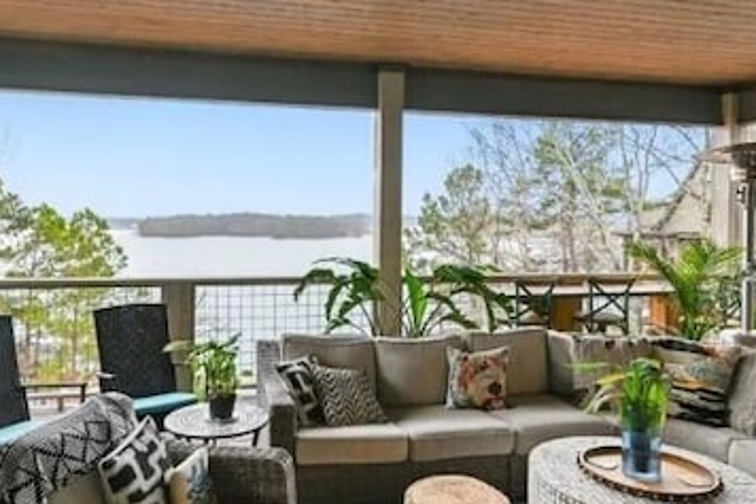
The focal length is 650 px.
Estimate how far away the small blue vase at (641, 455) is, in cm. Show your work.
Edges: (641, 430), (641, 481)
Actual span ≈ 20.5 cm
Span in the image = 481 − 430 = 51 px
Depth = focal length × actual span ÷ span in the image = 650 × 20.5 ÷ 51 = 261.3 cm
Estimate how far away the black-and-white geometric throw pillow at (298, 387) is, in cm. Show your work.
Edges: (295, 359), (311, 425)
Actual span ≈ 35.9 cm
Span in the image = √((311 − 295)² + (425 − 359)²) = 68 px
Depth = focal length × actual span ÷ span in the image = 650 × 35.9 ÷ 68 = 343.2 cm
